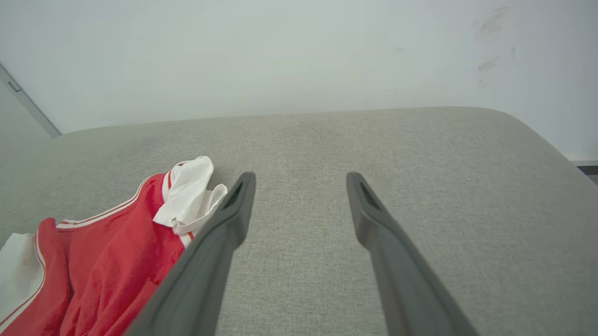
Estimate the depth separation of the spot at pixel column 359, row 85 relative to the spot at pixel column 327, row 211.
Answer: 33.0 cm
